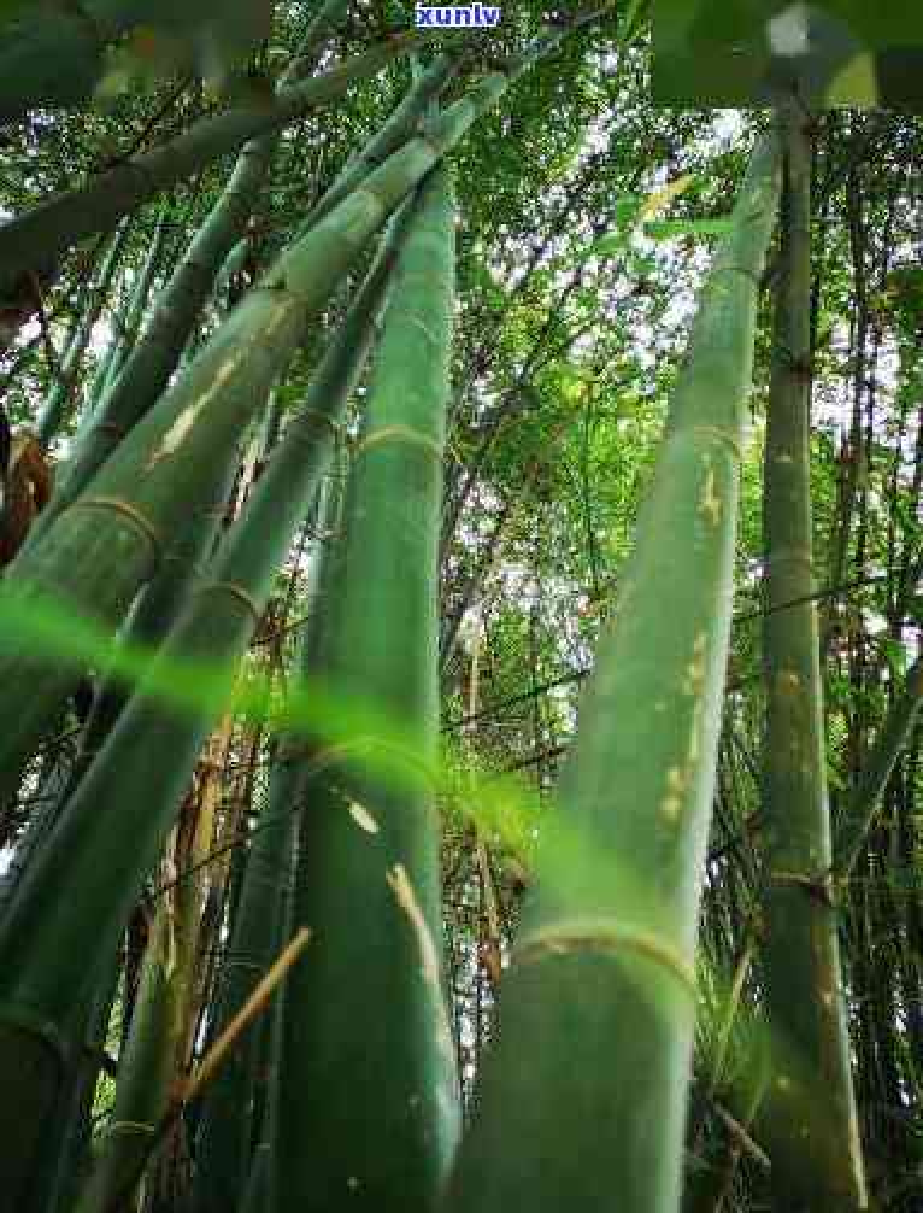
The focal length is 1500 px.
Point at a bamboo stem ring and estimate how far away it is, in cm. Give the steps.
Location: (603, 944)
Edges: (526, 936), (690, 968)
Span in pixels = √((690 - 526)² + (968 - 936)²) = 167 px
True span ≈ 10.0 cm
Distance from the camera = focal length · true span / span in pixels = 1500 · 10.0 / 167 = 89.8 cm
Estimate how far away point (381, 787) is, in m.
1.075
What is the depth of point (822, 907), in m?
1.243
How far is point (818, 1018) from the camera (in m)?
1.201
